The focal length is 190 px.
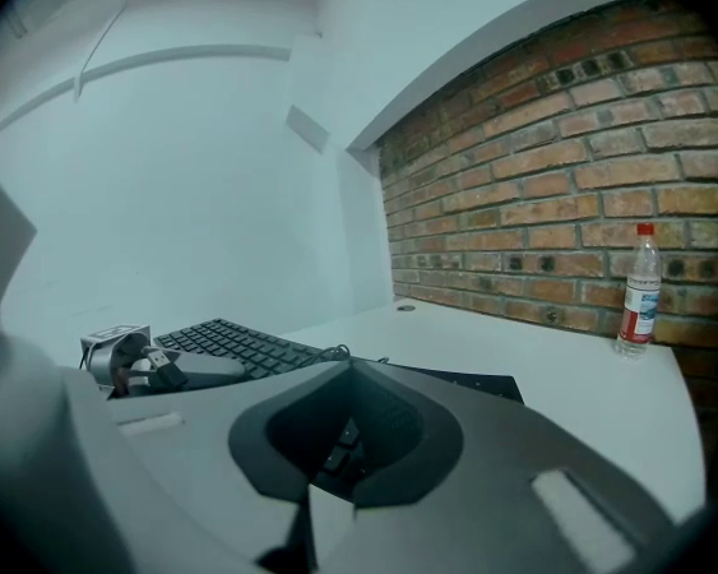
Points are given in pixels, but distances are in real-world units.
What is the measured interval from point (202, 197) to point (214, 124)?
0.244m

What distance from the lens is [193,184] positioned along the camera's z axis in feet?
1.358

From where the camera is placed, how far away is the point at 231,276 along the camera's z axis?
22.17 inches

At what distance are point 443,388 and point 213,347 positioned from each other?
25.3cm

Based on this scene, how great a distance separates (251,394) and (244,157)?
0.711m

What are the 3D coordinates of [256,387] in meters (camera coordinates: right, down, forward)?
(-0.043, 0.044, 0.073)

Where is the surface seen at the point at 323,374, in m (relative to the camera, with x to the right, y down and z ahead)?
(-0.018, 0.044, 0.092)

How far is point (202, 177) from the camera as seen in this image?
0.423 m

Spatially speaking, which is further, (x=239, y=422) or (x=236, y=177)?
(x=236, y=177)

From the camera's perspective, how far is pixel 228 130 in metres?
0.430

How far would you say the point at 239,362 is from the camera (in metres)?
0.152

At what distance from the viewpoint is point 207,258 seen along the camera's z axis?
0.502 m

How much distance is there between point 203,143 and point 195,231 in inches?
10.80

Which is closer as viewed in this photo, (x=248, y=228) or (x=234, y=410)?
(x=234, y=410)

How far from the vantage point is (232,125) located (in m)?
0.432

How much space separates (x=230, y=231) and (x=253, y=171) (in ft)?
0.707

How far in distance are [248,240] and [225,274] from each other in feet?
0.446

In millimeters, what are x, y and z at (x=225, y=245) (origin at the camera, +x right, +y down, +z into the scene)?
(-424, -126, 527)

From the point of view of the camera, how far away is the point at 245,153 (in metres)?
0.491

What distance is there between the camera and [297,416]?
69mm

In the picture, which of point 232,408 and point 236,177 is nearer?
point 232,408
